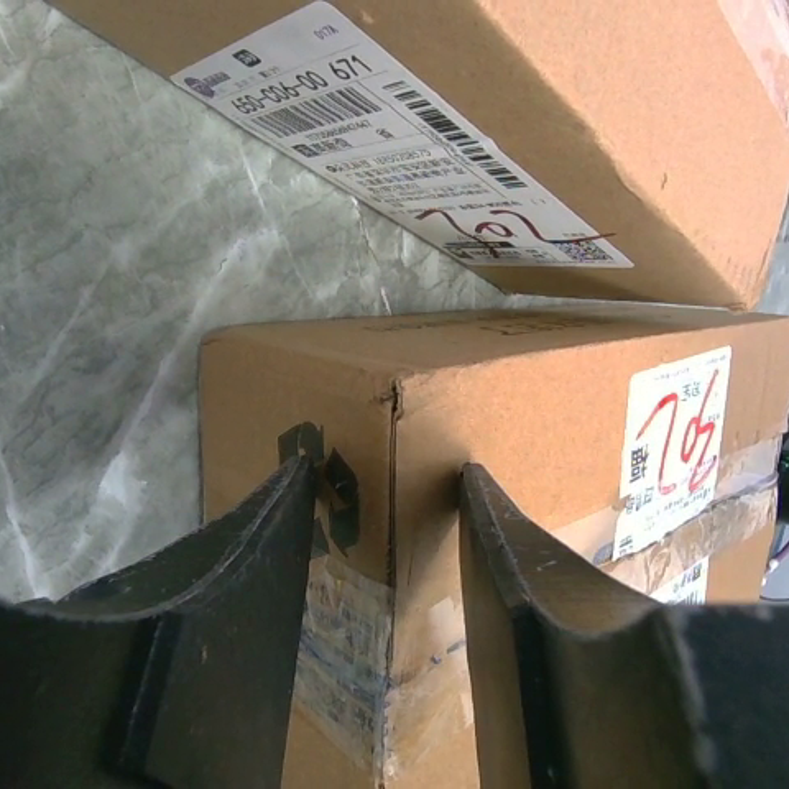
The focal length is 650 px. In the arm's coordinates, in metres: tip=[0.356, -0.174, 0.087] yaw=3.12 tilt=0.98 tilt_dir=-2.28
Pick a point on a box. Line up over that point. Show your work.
Box: pixel (599, 148)
Spot straight below the gripper: (386, 475)
Offset right in the picture ≈ 0.041 m
Offset up in the picture ≈ 0.075 m
Picture right, in the arm's axes = (cos(yaw), sin(yaw)) = (cos(3.12), sin(3.12)) = (-1.000, 0.022)
Picture up, in the arm's axes = (-sin(yaw), cos(yaw)) = (-0.022, -1.000)
Move = offset right × picture right + offset up × picture up = 0.041 × (-1.000, 0.022) + 0.075 × (-0.022, -1.000) = (-0.043, -0.074) m
Target = tip + move = (0.356, -0.174) + (-0.043, -0.074) = (0.313, -0.248) m
Length of the move = √((-0.043)² + (-0.074)²) = 0.086 m
Lined up before the move (within 0.02 m)? 0.086 ≥ 0.02, so no
